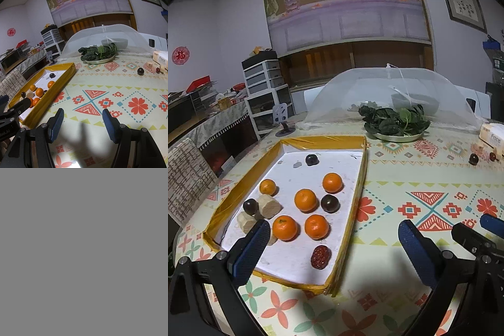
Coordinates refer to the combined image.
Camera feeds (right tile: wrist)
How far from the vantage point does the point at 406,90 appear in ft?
1.75

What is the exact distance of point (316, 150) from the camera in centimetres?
40.2

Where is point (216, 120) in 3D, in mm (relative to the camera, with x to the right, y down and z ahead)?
(-1034, -424, 1046)

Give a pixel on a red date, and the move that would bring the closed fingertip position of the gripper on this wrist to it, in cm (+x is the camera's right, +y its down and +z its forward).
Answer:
(320,256), offset (-1.7, 6.4, 3.8)

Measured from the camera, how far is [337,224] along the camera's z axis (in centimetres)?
22.0

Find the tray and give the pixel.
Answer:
(363,165)

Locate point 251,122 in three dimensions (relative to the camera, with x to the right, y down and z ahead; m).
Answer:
(-0.899, -0.493, 1.478)

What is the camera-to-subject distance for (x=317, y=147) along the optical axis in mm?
399

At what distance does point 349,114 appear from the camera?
542mm

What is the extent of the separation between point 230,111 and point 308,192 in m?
1.47

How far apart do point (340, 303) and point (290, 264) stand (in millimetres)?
83

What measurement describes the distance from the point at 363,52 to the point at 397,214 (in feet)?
5.19

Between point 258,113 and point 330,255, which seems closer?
point 330,255

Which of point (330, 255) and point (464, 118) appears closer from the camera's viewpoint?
point (330, 255)

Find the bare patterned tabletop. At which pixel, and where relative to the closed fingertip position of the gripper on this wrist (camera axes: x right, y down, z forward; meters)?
(426, 186), offset (0.168, -0.008, 0.128)

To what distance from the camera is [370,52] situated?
1.22 metres

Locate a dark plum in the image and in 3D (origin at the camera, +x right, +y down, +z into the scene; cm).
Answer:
[330, 203], at (-0.8, 5.2, 23.3)

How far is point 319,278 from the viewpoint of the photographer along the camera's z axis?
0.514 ft

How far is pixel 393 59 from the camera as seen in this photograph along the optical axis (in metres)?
1.21

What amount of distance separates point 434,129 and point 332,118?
0.36 meters

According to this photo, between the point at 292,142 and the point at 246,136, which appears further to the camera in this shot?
the point at 246,136
